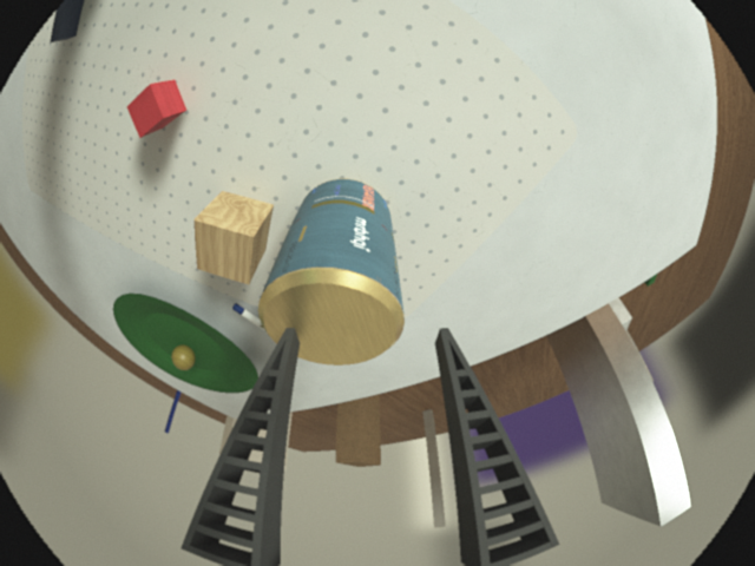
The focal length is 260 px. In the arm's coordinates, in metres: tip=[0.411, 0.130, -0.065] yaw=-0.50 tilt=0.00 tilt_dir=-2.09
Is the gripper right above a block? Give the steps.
Block: at (156, 106)
Spot straight below the gripper: (367, 334)
Offset right in the picture ≈ -0.142 m
Offset up in the picture ≈ 0.118 m
Picture right, in the arm's axes = (cos(yaw), sin(yaw)) = (cos(-0.50), sin(-0.50)) = (0.878, -0.479)
Picture up, in the arm's axes = (-sin(yaw), cos(yaw)) = (0.479, 0.878)
Move = offset right × picture right + offset up × picture up = -0.142 × (0.878, -0.479) + 0.118 × (0.479, 0.878) = (-0.068, 0.172) m
Target = tip + move = (0.411, 0.130) + (-0.068, 0.172) = (0.343, 0.302) m
Length of the move = √((-0.068)² + 0.172²) = 0.185 m
Lined up (within 0.02 m)? 0.185 ≥ 0.02, so no
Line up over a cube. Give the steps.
Cube: at (232, 236)
Spot straight below the gripper: (367, 334)
Offset right in the picture ≈ -0.091 m
Offset up in the picture ≈ 0.019 m
Picture right, in the arm's axes = (cos(yaw), sin(yaw)) = (cos(-0.50), sin(-0.50)) = (0.878, -0.479)
Picture up, in the arm's axes = (-sin(yaw), cos(yaw)) = (0.479, 0.878)
Move = offset right × picture right + offset up × picture up = -0.091 × (0.878, -0.479) + 0.019 × (0.479, 0.878) = (-0.071, 0.060) m
Target = tip + move = (0.411, 0.130) + (-0.071, 0.060) = (0.340, 0.190) m
Length of the move = √((-0.071)² + 0.060²) = 0.093 m
Lined up to begin with (within 0.02 m)? 0.093 ≥ 0.02, so no
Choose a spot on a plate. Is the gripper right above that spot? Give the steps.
Plate: at (174, 330)
Spot straight below the gripper: (367, 334)
Offset right in the picture ≈ -0.291 m
Offset up in the picture ≈ -0.162 m
Picture right, in the arm's axes = (cos(yaw), sin(yaw)) = (cos(-0.50), sin(-0.50)) = (0.878, -0.479)
Picture up, in the arm's axes = (-sin(yaw), cos(yaw)) = (0.479, 0.878)
Move = offset right × picture right + offset up × picture up = -0.291 × (0.878, -0.479) + (-0.162) × (0.479, 0.878) = (-0.333, -0.003) m
Target = tip + move = (0.411, 0.130) + (-0.333, -0.003) = (0.078, 0.127) m
Length of the move = √((-0.333)² + (-0.003)²) = 0.333 m
Lined up (within 0.02 m)? 0.333 ≥ 0.02, so no
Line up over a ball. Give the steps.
Ball: at (183, 357)
Spot straight below the gripper: (367, 334)
Offset right in the picture ≈ -0.276 m
Offset up in the picture ≈ -0.192 m
Picture right, in the arm's axes = (cos(yaw), sin(yaw)) = (cos(-0.50), sin(-0.50)) = (0.878, -0.479)
Picture up, in the arm's axes = (-sin(yaw), cos(yaw)) = (0.479, 0.878)
Move = offset right × picture right + offset up × picture up = -0.276 × (0.878, -0.479) + (-0.192) × (0.479, 0.878) = (-0.334, -0.036) m
Target = tip + move = (0.411, 0.130) + (-0.334, -0.036) = (0.077, 0.094) m
Length of the move = √((-0.334)² + (-0.036)²) = 0.336 m
Lined up to begin with (within 0.02 m)? 0.336 ≥ 0.02, so no
